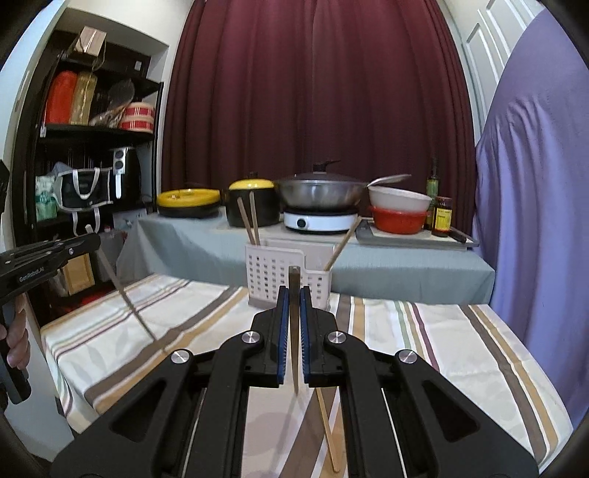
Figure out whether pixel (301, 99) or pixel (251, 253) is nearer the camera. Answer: That would be pixel (251, 253).
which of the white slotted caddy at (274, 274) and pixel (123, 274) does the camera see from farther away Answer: Pixel (123, 274), it's more distant.
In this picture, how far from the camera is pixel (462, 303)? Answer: Close to 19.7 inches.
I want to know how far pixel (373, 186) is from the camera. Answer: The camera is 32.8 inches from pixel (373, 186).
